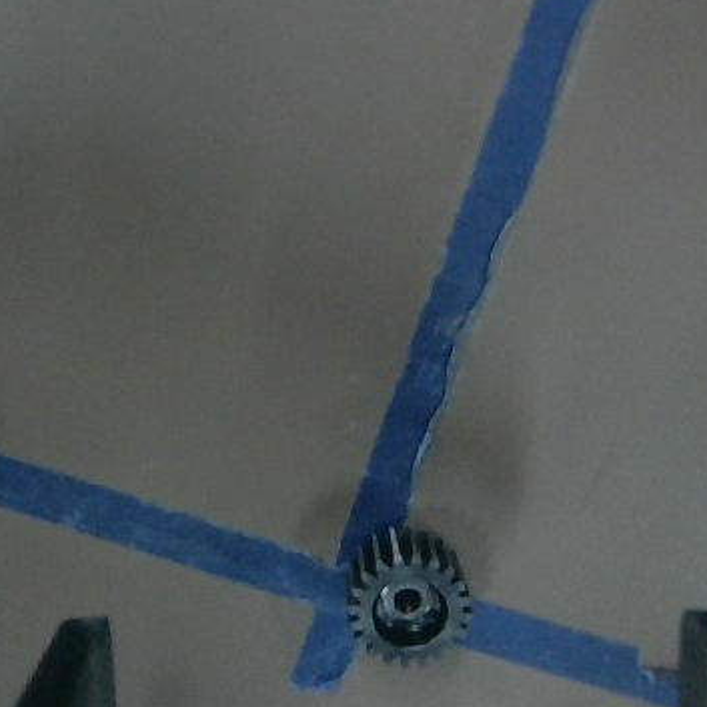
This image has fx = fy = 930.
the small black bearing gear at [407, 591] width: 2.1 cm
